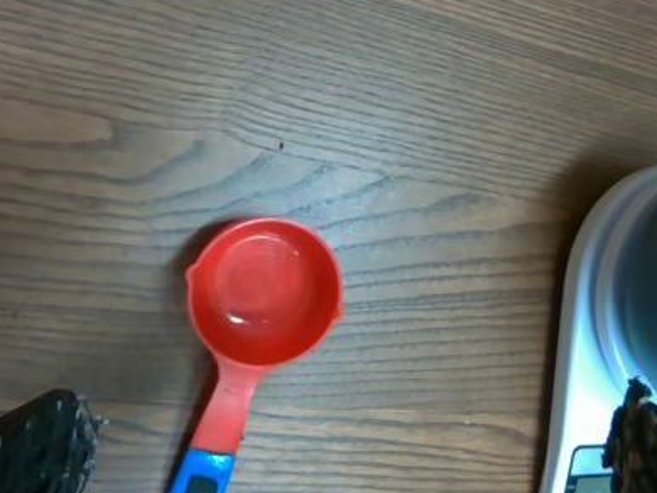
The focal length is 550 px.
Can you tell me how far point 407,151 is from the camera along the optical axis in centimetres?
28.1

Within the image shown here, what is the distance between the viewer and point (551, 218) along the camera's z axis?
0.31 meters

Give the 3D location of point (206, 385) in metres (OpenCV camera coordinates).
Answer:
(-0.055, 0.064, 0.256)

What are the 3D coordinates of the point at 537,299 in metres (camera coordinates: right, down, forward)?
(0.119, 0.030, 0.306)

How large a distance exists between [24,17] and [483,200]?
0.23 m

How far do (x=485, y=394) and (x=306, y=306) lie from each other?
12.0 cm

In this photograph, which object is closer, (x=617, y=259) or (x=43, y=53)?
(x=43, y=53)

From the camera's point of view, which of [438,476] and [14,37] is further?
[438,476]

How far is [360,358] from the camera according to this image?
27.7 centimetres

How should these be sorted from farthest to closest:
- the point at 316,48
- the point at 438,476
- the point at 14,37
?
the point at 438,476, the point at 316,48, the point at 14,37

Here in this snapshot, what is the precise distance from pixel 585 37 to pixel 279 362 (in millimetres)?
253

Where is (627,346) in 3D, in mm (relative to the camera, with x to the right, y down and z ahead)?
(151, 51, 270)

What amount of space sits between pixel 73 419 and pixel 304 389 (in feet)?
0.60

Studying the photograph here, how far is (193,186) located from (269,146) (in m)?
0.04

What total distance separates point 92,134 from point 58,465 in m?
0.18

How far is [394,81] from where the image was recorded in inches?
10.94

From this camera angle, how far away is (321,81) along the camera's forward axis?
267 mm

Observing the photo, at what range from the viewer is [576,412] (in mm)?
289

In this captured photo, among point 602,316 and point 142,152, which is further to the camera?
point 602,316

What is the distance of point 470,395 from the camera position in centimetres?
29.5

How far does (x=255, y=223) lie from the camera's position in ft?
0.75

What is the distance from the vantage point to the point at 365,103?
0.27 metres

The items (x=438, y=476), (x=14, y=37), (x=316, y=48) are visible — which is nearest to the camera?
(x=14, y=37)
